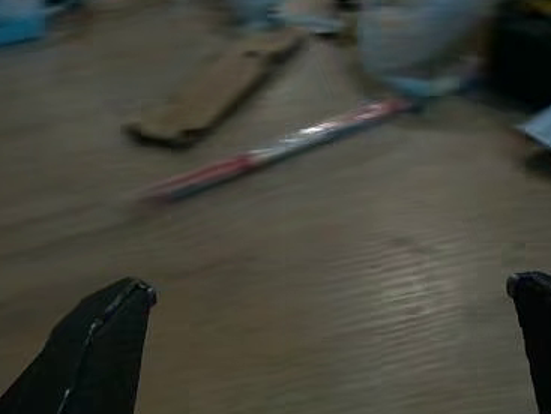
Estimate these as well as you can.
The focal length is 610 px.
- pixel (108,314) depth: 8.6 cm
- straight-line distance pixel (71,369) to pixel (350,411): 14.0 cm
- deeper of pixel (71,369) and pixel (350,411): Pixel (350,411)
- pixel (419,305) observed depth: 23.3 cm
